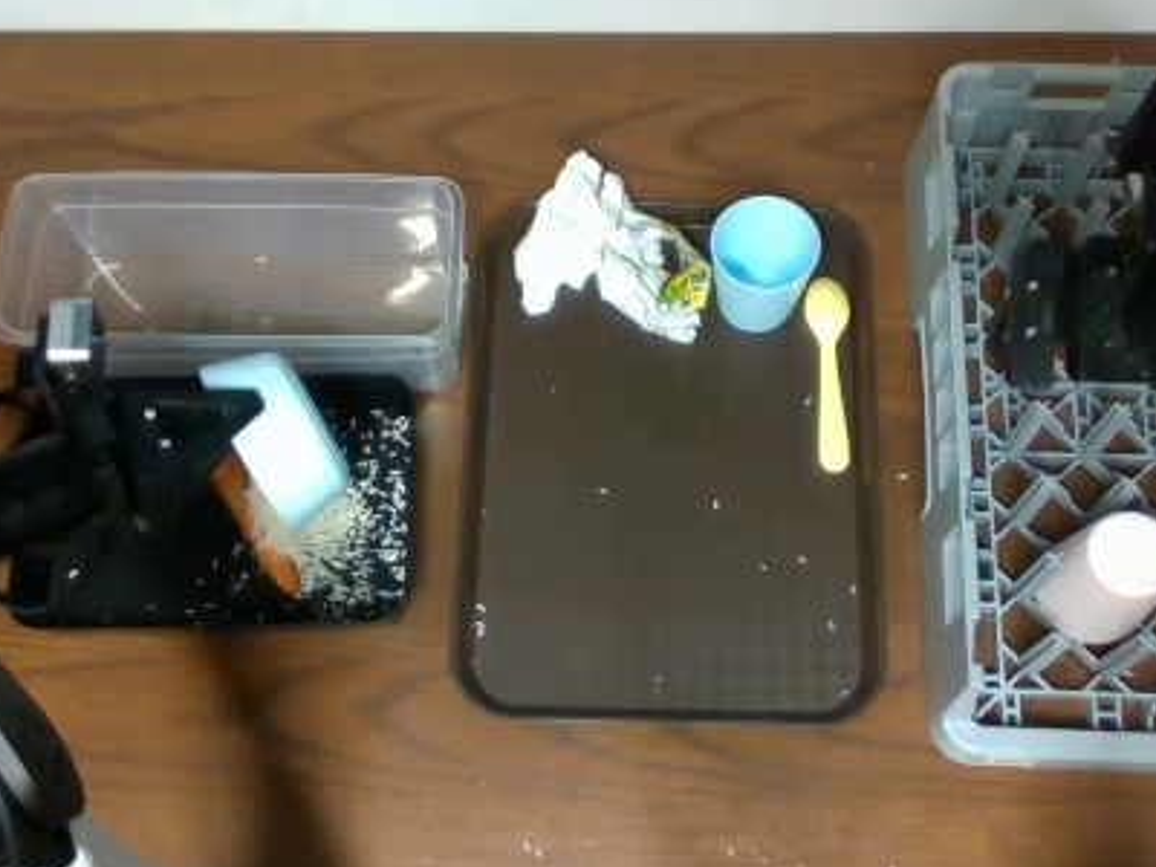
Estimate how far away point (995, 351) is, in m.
0.668
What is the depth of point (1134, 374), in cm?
59.1
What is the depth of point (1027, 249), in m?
0.606
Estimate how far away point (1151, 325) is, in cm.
57.4
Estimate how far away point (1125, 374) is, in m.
0.590
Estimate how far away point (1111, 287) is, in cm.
59.0
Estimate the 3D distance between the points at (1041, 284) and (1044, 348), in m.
0.029
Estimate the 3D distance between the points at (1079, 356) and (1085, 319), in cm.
1.7
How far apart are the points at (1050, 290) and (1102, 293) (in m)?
0.025
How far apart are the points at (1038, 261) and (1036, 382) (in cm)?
5.6
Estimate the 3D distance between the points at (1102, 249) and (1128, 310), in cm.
3.0
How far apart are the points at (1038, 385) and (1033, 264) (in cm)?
5.6
